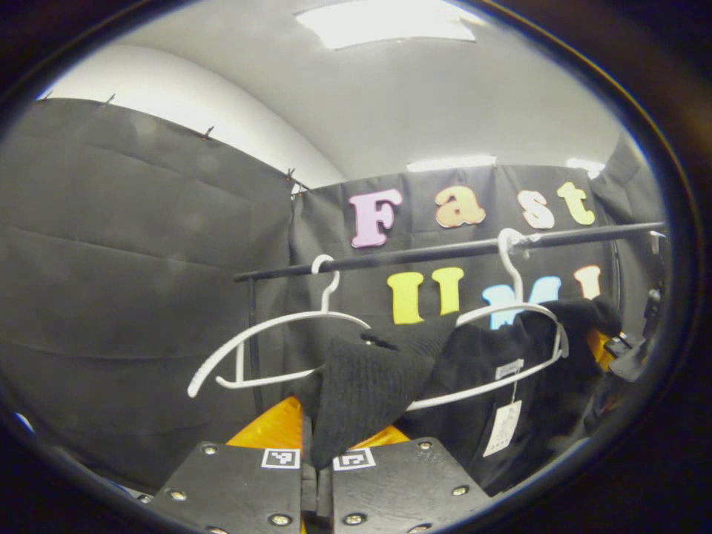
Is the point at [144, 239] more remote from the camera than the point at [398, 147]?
no
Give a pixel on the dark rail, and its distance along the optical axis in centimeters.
[433, 252], 29.7 cm
